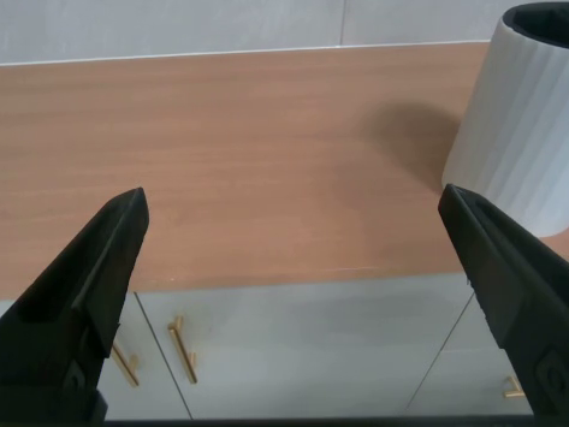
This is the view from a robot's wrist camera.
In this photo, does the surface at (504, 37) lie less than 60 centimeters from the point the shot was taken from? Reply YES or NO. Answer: YES
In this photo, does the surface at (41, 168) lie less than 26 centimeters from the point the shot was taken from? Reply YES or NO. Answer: NO
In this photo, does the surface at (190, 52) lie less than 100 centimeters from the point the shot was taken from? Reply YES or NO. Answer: YES
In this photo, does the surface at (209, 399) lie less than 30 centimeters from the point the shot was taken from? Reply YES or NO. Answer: NO
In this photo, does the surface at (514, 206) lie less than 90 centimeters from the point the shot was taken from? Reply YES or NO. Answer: YES
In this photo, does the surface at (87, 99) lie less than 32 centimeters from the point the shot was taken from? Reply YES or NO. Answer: NO
